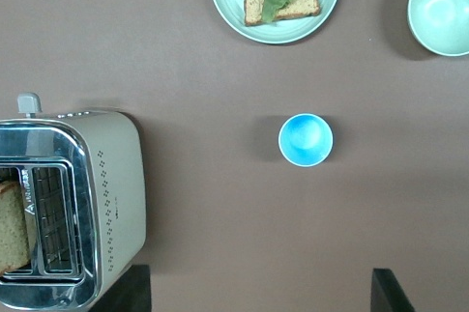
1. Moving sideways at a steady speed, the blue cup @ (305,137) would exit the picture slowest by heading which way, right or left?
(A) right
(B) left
(B) left
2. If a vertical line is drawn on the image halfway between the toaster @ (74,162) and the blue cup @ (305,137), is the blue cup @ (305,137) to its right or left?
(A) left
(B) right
(B) right
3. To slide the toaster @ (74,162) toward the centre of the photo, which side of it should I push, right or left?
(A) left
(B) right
(A) left
